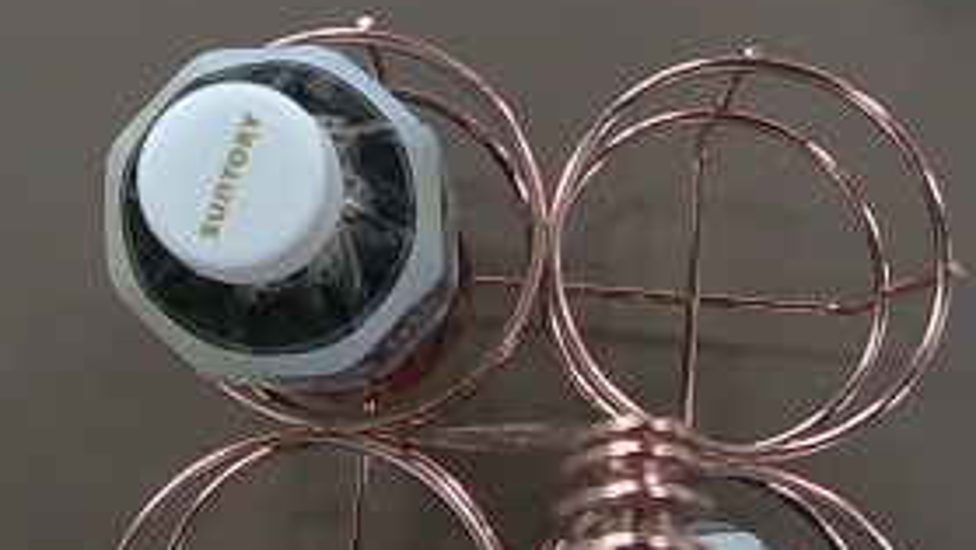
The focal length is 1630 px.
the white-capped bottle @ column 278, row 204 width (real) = 68 millimetres
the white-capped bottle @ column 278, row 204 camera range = 301 millimetres
